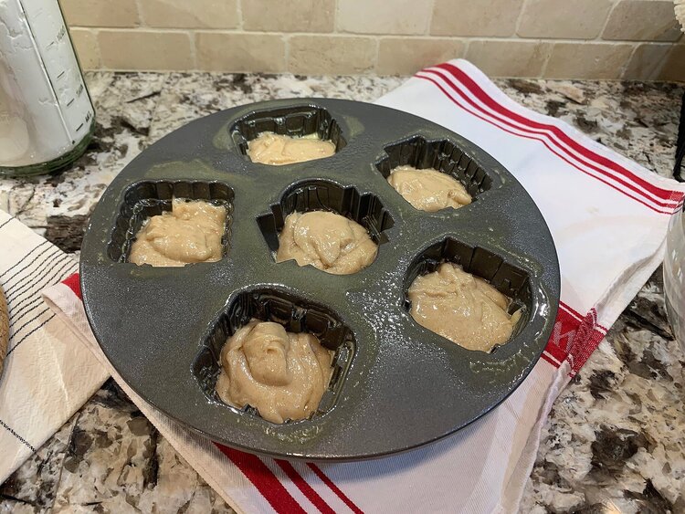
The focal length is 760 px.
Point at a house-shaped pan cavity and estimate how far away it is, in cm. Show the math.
Position in the image: (291, 322)
Endpoints: (207, 337), (353, 337)
Apparent size = 353 - 207 = 146 px
Actual size ~ 9.4 cm
Distance = focal length * actual size / apparent size = 760 * 9.4 / 146 = 48.9 cm
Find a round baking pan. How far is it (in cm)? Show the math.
Position in the image: (310, 299)
Endpoints: (80, 267), (555, 292)
Apparent size = sqrt((555 - 80)**2 + (292 - 267)**2) = 476 px
Actual size ~ 30.9 cm
Distance = focal length * actual size / apparent size = 760 * 30.9 / 476 = 49.3 cm
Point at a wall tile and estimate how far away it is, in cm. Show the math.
Position in the image: (145, 50)
Endpoints: (100, 47), (191, 54)
Apparent size = sqrt((191 - 100)**2 + (54 - 47)**2) = 91 px
Actual size ~ 9.3 cm
Distance = focal length * actual size / apparent size = 760 * 9.3 / 91 = 77.7 cm
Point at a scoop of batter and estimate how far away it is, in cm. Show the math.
Position in the image: (274, 372)
Endpoints: (221, 361), (329, 382)
Apparent size = sqrt((329 - 221)**2 + (382 - 361)**2) = 110 px
Actual size ~ 6.8 cm
Distance = focal length * actual size / apparent size = 760 * 6.8 / 110 = 47.0 cm
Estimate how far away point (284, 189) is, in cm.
55.0
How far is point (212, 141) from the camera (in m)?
0.583
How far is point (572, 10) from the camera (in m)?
0.741
